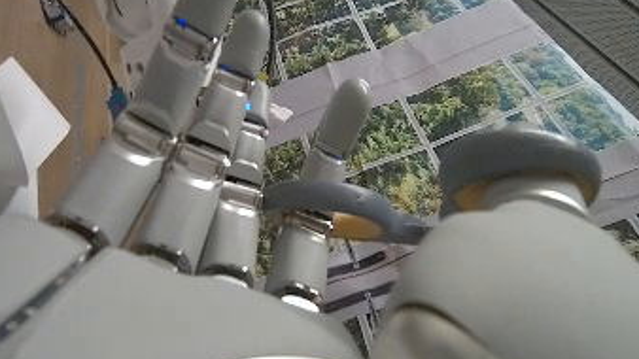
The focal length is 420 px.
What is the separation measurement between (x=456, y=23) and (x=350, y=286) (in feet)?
1.848

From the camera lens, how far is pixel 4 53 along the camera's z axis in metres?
0.420

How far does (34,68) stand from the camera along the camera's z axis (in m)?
0.478

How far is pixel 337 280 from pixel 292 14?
642 mm

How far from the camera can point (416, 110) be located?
0.789 meters

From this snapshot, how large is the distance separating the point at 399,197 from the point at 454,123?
16.7cm

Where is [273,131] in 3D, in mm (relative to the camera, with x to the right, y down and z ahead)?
(-94, -88, 826)

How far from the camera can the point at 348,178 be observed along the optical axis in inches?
28.96

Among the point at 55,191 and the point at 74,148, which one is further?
the point at 74,148

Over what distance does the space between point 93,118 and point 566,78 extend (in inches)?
30.87

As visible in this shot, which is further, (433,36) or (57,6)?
(433,36)

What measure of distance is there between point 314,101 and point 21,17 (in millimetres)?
508

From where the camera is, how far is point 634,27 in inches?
59.50

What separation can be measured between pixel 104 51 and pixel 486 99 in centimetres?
72.1

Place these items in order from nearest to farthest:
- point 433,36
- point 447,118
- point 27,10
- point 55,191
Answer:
point 55,191 < point 27,10 < point 447,118 < point 433,36

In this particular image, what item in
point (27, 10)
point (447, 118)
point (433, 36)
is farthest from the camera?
point (433, 36)

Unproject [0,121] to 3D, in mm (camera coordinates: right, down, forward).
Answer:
(-204, -34, 254)

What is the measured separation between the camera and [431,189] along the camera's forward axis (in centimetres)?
69.7

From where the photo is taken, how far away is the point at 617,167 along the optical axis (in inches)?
25.74

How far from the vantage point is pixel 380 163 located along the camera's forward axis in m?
0.741

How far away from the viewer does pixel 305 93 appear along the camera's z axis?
866mm

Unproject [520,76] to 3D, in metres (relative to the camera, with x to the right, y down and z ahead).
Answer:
(0.356, -0.170, 0.778)

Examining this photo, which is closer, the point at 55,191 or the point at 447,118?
the point at 55,191
